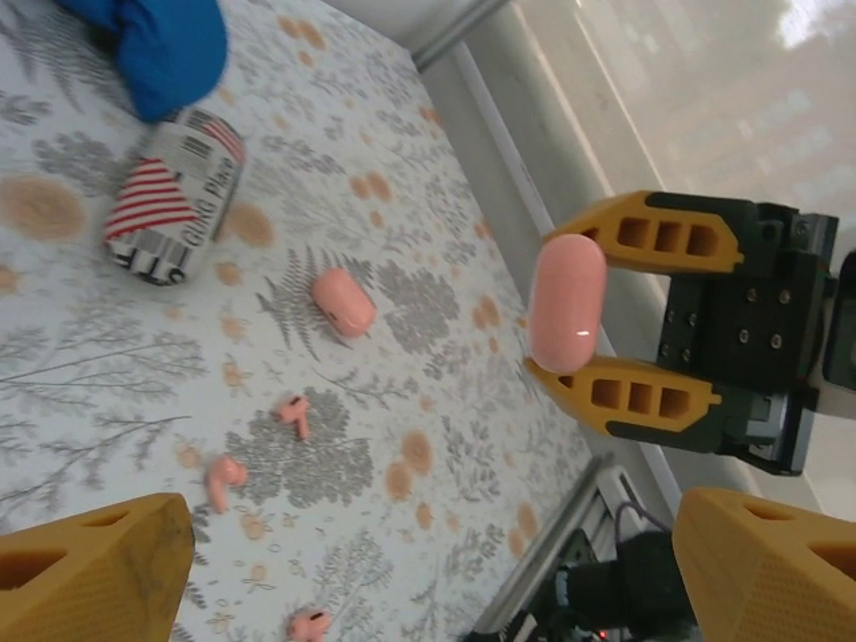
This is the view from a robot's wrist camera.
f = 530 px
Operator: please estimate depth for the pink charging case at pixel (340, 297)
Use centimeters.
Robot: 43.6 cm.
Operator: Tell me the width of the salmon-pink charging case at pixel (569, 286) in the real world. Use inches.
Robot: 0.8 in.
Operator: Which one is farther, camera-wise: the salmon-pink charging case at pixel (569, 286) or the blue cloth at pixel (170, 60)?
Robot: The blue cloth.
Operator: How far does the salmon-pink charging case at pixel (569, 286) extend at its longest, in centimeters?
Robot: 4.3 cm.
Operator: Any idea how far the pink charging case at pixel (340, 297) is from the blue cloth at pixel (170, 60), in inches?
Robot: 8.3 in.
